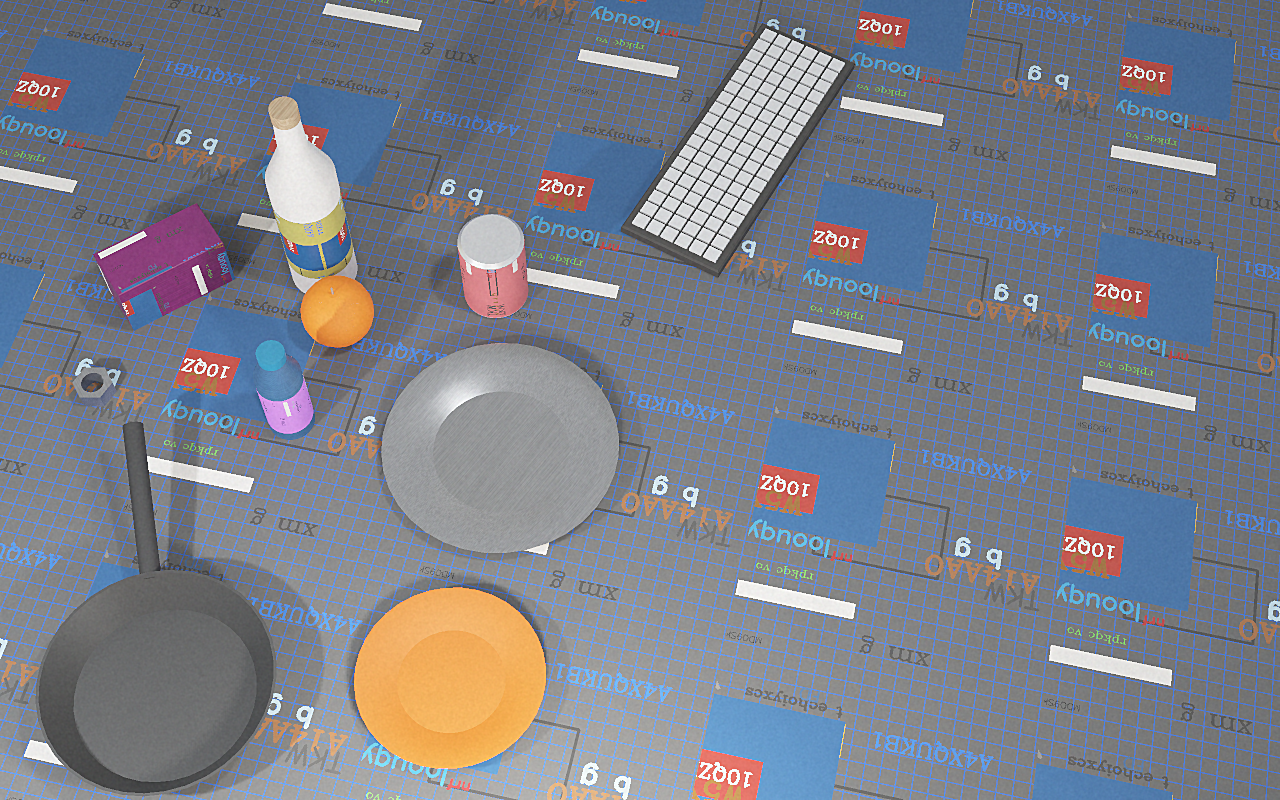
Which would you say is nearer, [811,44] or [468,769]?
[468,769]

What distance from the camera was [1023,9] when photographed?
233.9 centimetres

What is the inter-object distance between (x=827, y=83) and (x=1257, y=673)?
86.4 cm

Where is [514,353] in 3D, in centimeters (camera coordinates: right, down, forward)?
(-14.1, -5.2, 206.6)

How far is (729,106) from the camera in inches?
88.25

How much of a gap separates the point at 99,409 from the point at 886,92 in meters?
1.01

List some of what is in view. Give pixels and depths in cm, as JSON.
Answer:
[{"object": "box", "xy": [165, 266], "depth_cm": 204.7}, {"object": "can", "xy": [493, 265], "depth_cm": 201.2}]

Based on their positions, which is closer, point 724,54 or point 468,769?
point 468,769

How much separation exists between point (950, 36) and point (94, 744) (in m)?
1.32

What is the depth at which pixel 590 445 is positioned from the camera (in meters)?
2.02

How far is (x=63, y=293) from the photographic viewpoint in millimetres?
2118

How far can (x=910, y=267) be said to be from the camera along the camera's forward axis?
2.15 metres

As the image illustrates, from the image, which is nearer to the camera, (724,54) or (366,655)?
(366,655)

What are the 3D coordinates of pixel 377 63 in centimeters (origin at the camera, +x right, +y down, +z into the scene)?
(-32.7, -42.0, 228.7)

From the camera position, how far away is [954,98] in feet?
7.44

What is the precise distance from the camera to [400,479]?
198.8 cm

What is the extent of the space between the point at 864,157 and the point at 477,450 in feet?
1.99

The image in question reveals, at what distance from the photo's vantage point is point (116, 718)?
1865 mm
